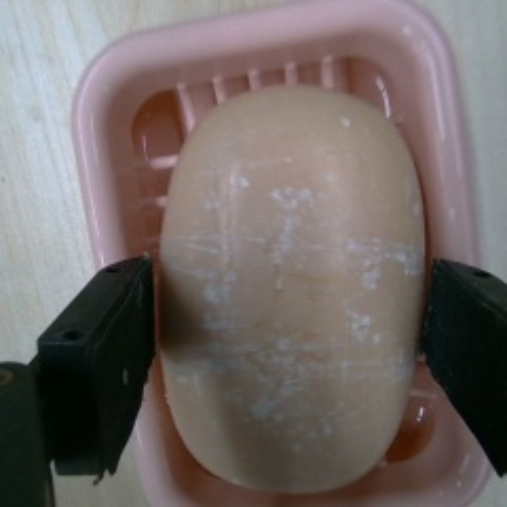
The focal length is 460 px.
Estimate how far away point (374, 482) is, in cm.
11.3
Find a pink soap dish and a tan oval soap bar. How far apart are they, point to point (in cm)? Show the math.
Pink soap dish: pixel (364, 47), depth ≈ 9.9 cm
Tan oval soap bar: pixel (292, 239), depth ≈ 9.0 cm
Offset in the image plane ≈ 4.5 cm
Depth offset = 9.9 - 9.0 = 0.9 cm
Distance = √(offset in the image plane² + depth offset²) = √(4.5² + 0.9²) = 4.6 cm
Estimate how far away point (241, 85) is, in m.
0.103
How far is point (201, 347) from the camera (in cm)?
9.6
